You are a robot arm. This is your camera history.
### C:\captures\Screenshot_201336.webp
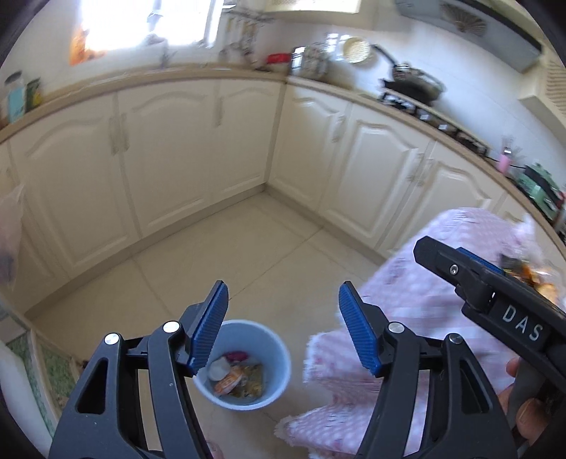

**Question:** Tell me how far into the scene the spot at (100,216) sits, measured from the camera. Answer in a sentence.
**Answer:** I'd say 24.8 in.

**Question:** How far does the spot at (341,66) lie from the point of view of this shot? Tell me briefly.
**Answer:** Roughly 47.8 in.

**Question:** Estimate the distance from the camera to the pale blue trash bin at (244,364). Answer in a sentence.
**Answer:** Its depth is about 24.5 in.

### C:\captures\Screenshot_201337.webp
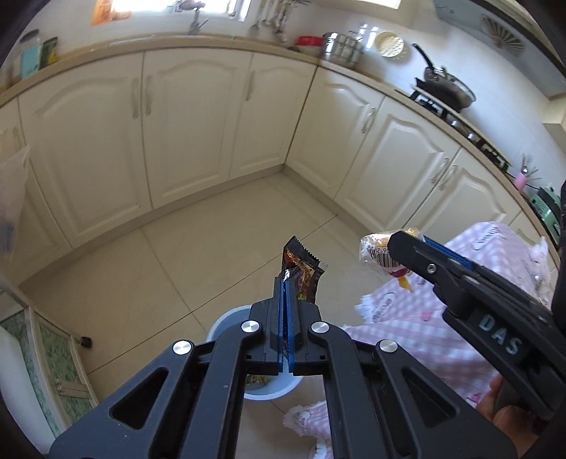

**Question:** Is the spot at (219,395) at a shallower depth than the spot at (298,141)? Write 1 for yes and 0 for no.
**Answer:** 1

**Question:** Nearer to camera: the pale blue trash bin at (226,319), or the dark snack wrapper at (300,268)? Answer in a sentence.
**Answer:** The dark snack wrapper is closest.

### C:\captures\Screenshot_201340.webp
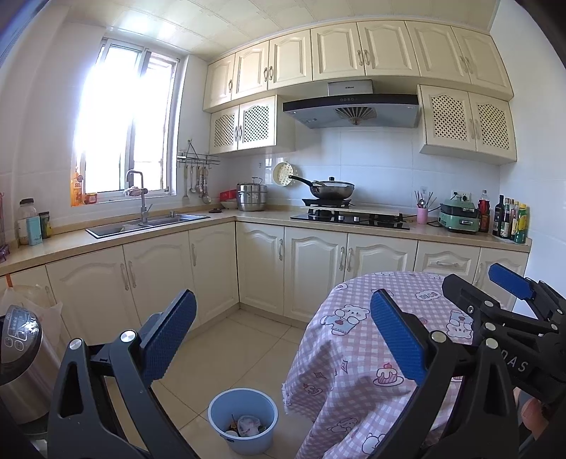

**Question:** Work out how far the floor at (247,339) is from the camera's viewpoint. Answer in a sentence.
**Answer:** The camera is 52.6 in from the floor at (247,339).

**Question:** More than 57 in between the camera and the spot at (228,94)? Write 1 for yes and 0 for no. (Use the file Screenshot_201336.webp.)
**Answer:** 0

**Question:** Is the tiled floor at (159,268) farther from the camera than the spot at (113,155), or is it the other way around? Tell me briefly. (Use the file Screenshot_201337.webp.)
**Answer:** Looks like the tiled floor at (159,268).

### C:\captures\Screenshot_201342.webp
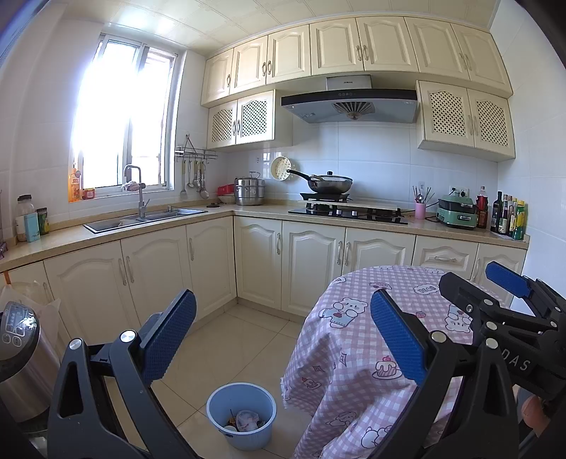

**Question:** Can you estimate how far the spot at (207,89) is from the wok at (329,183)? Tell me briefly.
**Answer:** About 57.7 in apart.

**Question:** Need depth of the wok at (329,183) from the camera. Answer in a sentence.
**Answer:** I'd estimate 55.5 in.

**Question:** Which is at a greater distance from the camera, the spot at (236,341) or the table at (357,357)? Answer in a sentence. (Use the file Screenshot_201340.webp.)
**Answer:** The spot at (236,341) is the farther one.

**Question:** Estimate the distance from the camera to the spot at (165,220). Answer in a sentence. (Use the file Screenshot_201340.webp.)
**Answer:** The depth is 53.6 in.

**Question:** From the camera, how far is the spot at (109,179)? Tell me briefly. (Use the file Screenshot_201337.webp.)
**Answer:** Looks like 22.9 in.

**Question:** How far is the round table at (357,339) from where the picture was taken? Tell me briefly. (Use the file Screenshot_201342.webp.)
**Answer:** Close to 14.0 in.

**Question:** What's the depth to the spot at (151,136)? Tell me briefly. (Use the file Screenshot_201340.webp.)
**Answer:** Around 60.2 in.

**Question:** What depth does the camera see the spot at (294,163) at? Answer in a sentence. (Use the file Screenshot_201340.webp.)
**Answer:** I'd say 74.5 in.

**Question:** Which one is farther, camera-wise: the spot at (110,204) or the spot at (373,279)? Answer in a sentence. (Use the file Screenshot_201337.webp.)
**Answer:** The spot at (373,279) is further.

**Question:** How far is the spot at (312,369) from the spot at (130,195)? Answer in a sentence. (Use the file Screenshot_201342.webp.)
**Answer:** That's roughly 62.1 in.

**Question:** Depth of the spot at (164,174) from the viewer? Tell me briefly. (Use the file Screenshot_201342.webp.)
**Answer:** Close to 66.1 in.

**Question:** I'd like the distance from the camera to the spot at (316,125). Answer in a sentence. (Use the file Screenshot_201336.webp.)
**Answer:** Its depth is about 39.9 in.

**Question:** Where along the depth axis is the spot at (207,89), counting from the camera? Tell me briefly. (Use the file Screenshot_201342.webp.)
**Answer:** Around 65.8 in.

